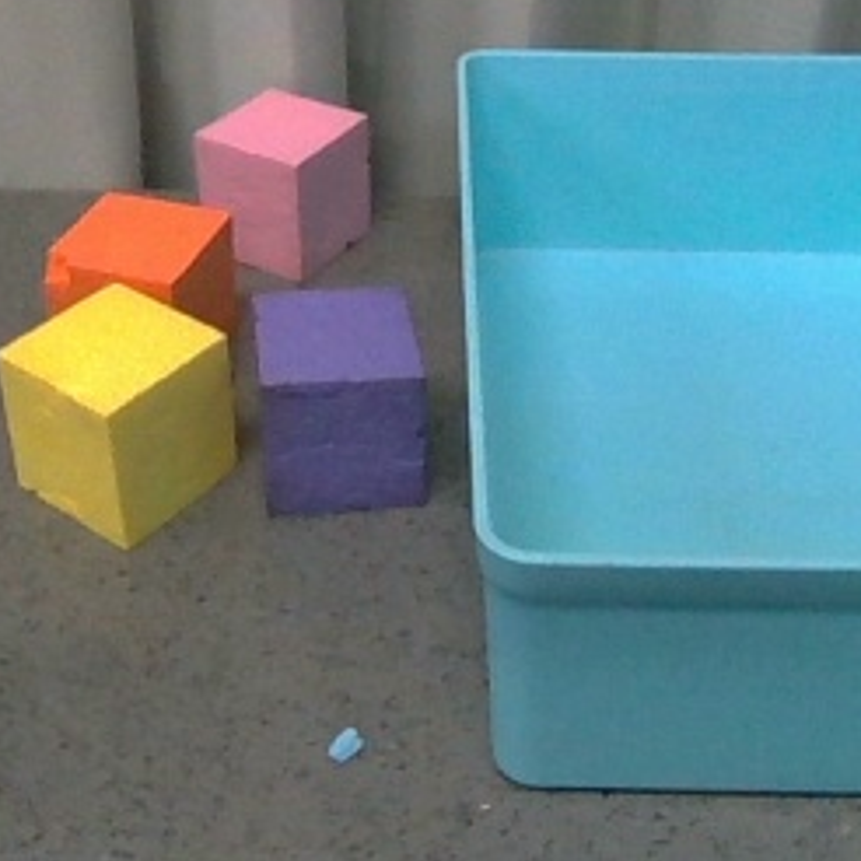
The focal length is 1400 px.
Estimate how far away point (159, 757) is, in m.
0.417
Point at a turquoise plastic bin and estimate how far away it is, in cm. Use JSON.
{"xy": [827, 348], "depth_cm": 59.7}
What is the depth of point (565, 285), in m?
0.644
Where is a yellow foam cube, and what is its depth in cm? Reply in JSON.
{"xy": [120, 383], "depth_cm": 47.6}
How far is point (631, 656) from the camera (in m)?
0.365
